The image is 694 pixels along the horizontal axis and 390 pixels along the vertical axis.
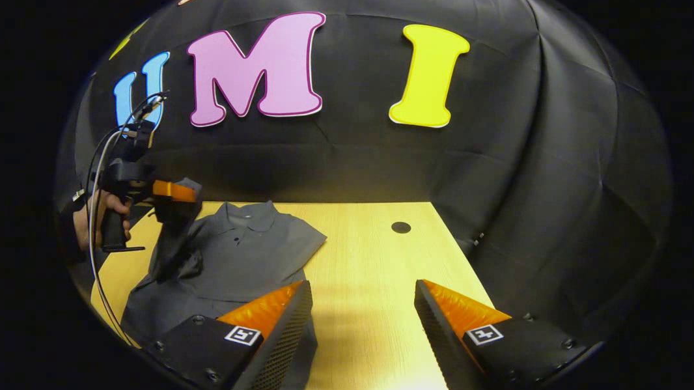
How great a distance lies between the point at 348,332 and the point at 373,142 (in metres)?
0.479

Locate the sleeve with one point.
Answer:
[170, 243]

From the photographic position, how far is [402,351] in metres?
0.231

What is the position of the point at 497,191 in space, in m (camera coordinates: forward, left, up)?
(0.562, -0.498, 0.015)

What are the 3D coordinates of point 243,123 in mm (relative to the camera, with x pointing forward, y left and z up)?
(447, 262, 201)

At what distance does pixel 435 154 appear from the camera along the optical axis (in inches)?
21.34

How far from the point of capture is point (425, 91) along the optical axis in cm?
41.8

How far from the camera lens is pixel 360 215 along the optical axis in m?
0.624

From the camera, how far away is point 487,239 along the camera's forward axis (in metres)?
0.597

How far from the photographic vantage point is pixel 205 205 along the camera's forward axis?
0.657 meters

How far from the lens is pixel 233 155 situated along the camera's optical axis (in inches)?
20.27

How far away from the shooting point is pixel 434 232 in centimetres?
53.2

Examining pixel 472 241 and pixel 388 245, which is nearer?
pixel 388 245

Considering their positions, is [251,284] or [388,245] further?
[388,245]

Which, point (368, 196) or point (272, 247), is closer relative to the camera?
point (272, 247)

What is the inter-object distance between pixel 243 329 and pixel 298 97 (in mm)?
473

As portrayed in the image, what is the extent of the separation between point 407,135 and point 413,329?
19.34 inches

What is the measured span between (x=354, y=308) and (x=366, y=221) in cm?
30.7
